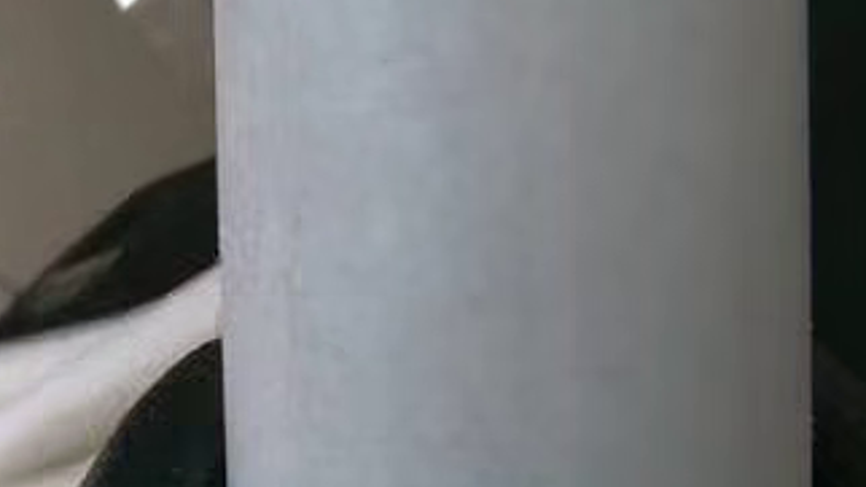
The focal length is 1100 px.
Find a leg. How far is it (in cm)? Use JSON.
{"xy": [509, 146], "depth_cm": 5.6}
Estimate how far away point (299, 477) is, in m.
0.06
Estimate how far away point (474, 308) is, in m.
0.06
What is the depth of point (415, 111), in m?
0.06
